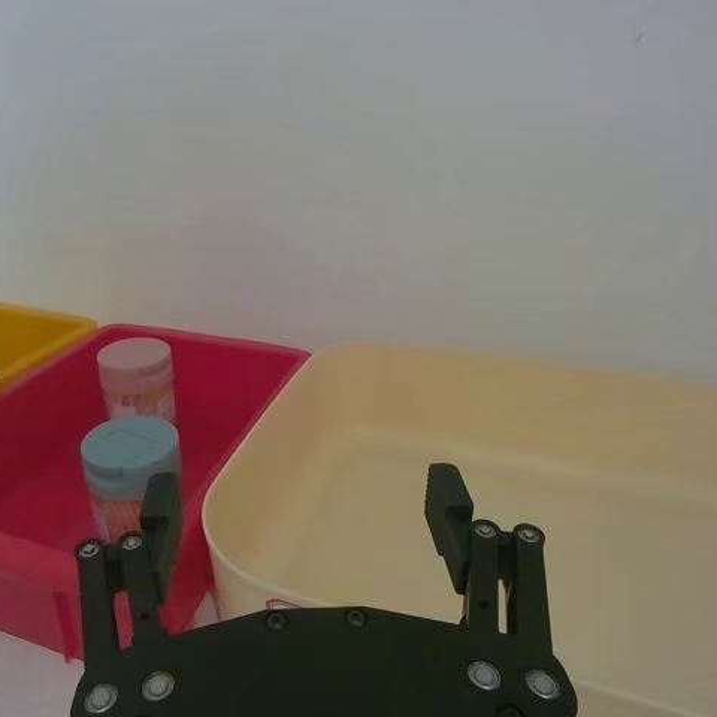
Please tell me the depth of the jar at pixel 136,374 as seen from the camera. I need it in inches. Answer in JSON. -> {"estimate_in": 15.0}
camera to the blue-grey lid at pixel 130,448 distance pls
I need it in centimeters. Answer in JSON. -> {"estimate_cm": 29.4}
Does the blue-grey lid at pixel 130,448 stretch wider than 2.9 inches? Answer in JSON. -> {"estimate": false}
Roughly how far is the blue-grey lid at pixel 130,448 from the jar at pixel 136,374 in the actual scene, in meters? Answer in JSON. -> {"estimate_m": 0.096}
